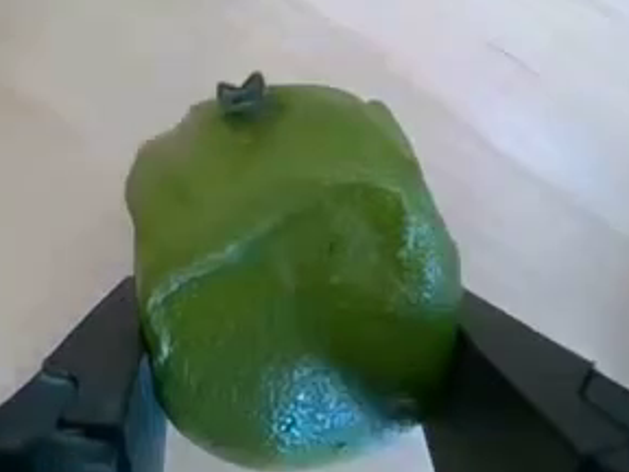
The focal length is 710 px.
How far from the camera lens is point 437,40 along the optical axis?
137mm

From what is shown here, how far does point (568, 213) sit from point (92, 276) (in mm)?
94

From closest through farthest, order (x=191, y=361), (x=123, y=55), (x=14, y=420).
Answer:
(x=14, y=420)
(x=191, y=361)
(x=123, y=55)

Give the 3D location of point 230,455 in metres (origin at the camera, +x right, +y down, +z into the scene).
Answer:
(-0.011, 0.028, 0.090)

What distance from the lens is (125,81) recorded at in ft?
0.452

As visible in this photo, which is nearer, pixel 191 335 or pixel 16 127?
pixel 191 335

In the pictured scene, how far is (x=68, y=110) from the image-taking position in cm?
13.8

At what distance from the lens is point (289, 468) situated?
0.092m

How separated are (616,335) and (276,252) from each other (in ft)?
0.293

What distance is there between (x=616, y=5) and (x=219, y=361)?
10.3cm

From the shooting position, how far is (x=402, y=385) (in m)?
0.088

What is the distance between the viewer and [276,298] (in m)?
0.081

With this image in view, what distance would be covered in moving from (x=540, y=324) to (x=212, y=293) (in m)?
0.084

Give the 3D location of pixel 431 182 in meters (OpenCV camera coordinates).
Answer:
(0.022, -0.010, 0.140)

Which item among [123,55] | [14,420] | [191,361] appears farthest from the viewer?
[123,55]

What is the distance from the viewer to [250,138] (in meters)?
0.086

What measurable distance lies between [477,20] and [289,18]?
0.116ft

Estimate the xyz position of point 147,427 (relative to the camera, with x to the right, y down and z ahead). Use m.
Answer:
(-0.019, 0.022, 0.080)

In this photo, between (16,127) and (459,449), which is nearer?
(459,449)

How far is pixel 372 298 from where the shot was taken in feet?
0.274

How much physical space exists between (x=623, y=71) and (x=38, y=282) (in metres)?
0.122

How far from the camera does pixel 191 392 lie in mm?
83

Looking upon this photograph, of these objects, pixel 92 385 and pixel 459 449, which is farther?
pixel 459 449
